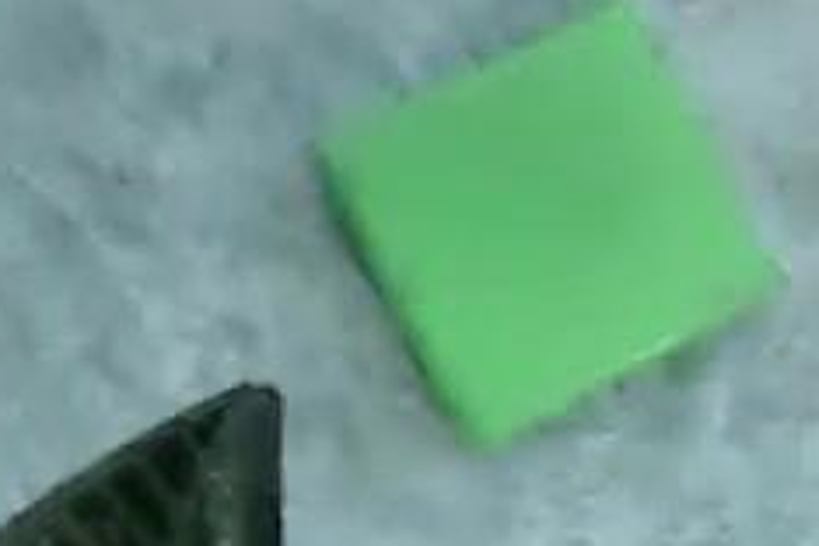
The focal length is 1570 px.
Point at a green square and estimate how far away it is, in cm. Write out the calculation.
Pixel: (540, 208)
Edge pixels: (392, 303), (706, 134)
Span in the image = √((706 - 392)² + (303 - 134)²) = 357 px
Actual span ≈ 3.6 cm
Depth = focal length × actual span / span in the image = 1570 × 3.6 / 357 = 15.8 cm
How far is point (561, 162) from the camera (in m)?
0.158
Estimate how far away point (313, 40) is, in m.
0.168
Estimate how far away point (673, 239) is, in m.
0.158
